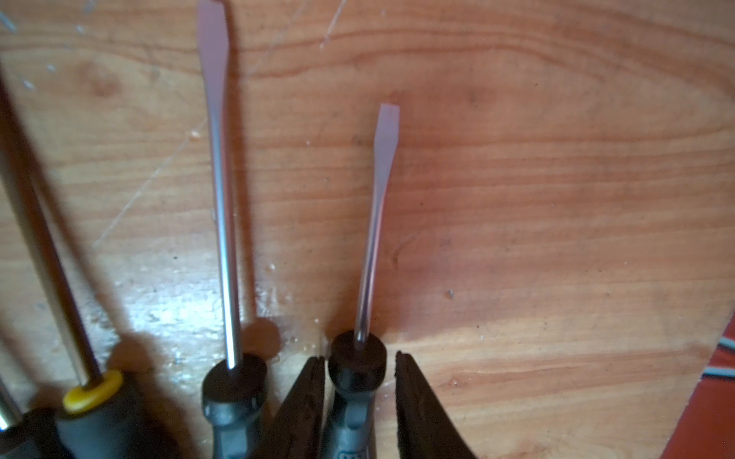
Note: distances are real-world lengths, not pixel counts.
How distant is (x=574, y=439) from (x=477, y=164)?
0.16 metres

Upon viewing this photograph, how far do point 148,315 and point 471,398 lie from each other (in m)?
0.14

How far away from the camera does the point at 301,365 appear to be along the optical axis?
0.331ft

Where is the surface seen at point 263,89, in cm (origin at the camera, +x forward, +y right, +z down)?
(7.2, -2.7, -3.5)

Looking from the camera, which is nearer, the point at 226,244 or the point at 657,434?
the point at 226,244

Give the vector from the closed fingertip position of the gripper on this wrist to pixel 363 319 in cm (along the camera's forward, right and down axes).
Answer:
(-0.4, 0.0, -1.9)

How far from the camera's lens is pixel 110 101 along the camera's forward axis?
6.8cm

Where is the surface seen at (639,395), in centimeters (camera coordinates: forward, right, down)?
(13.8, 15.0, 8.5)

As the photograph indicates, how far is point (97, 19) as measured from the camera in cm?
6.3

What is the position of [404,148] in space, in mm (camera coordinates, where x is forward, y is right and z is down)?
(82, 14, -23)

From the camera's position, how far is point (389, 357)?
0.11 m

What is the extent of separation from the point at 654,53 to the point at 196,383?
0.631 ft

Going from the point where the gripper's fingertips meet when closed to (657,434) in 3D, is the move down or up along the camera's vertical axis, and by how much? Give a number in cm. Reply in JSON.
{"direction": "down", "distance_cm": 6.4}

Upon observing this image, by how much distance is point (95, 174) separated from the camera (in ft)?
0.24

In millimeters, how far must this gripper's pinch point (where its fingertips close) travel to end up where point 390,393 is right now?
27

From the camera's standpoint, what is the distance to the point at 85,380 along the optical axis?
79 mm

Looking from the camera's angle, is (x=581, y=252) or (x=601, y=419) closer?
(x=581, y=252)

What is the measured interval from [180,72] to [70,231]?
5.5 centimetres

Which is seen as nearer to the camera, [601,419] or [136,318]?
[136,318]

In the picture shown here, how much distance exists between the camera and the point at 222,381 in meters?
0.08

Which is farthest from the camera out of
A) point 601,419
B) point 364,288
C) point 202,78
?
point 601,419

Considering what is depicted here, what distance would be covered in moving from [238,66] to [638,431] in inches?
10.10

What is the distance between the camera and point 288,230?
8.5cm

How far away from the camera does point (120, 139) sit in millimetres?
71

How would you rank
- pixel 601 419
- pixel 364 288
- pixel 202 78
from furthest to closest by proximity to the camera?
pixel 601 419 > pixel 364 288 > pixel 202 78

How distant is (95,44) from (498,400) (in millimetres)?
188

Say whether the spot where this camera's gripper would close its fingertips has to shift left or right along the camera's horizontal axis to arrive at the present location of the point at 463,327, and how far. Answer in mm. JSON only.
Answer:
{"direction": "right", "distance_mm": 42}
